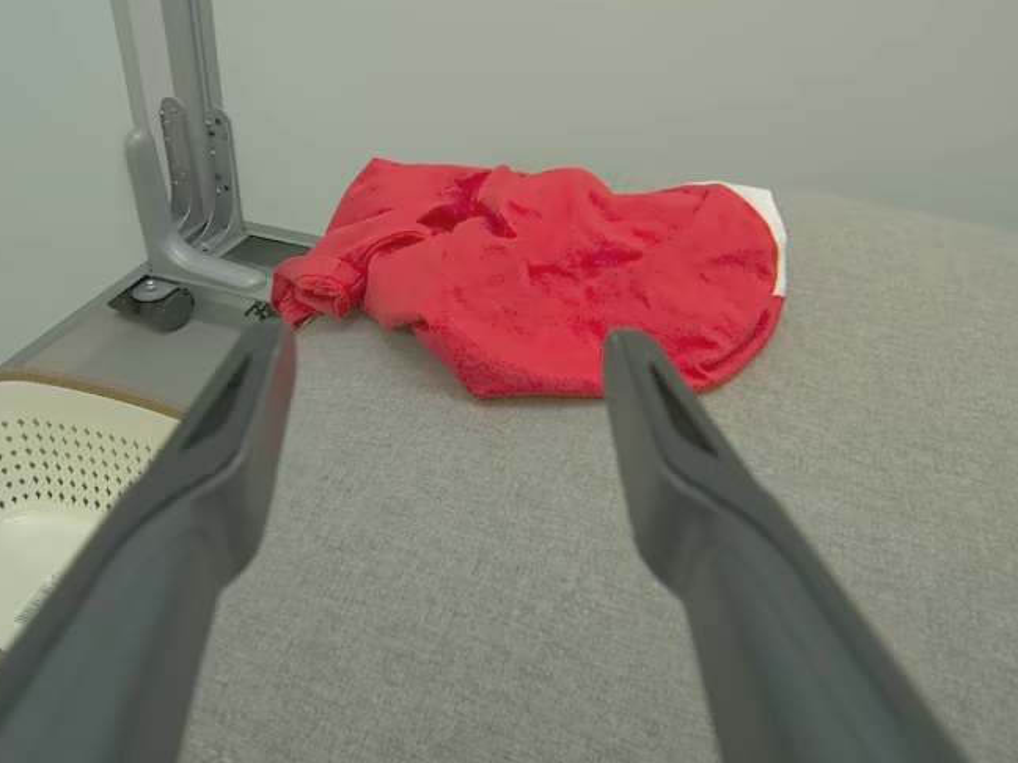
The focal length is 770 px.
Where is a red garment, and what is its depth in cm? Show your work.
Position in the image: (503, 259)
Opposite edges: (276, 270), (775, 294)
Apparent span = √((775 − 276)² + (294 − 270)²) = 500 px
True span ≈ 24.7 cm
Depth = focal length × true span ÷ apparent span = 770 × 24.7 ÷ 500 = 38.0 cm
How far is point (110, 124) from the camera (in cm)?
82.1
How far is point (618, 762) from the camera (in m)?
0.218
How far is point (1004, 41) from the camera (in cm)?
65.6
